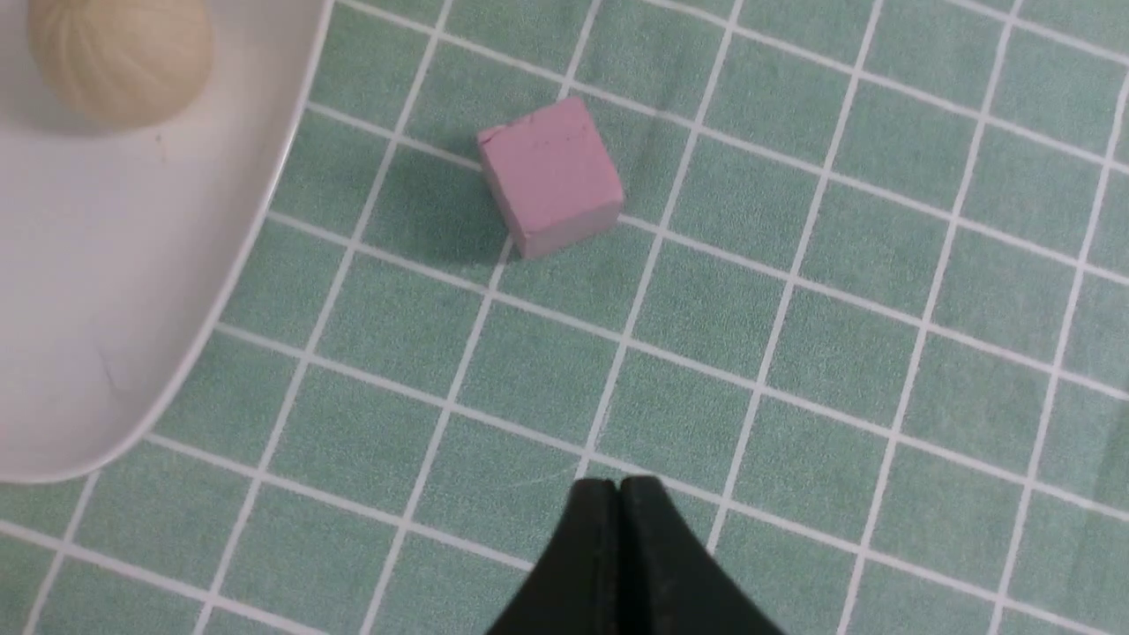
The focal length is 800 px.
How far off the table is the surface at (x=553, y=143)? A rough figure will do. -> Roughly 4 centimetres
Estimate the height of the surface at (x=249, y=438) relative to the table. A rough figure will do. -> Roughly 0 centimetres
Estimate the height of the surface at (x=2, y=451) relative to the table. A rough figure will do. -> Roughly 2 centimetres
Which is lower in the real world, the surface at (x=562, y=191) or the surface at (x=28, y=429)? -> The surface at (x=28, y=429)
